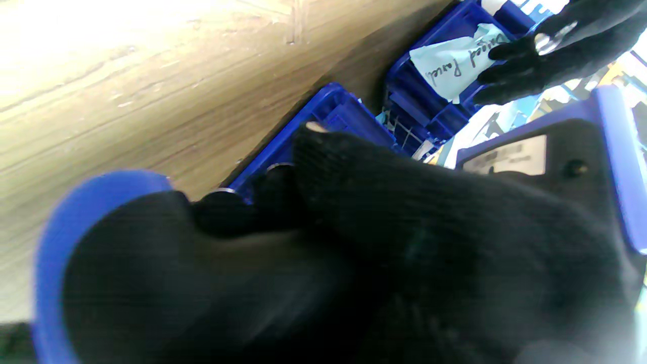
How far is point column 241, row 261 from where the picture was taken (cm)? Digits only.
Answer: 7.0
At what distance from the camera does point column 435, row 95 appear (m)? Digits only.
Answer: 0.383
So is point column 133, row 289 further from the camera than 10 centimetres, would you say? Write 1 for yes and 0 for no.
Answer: 0
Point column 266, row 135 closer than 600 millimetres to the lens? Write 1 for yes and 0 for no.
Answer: 1
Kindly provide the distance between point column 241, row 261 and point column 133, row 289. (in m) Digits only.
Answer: 0.024
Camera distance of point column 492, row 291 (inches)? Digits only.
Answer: 2.5
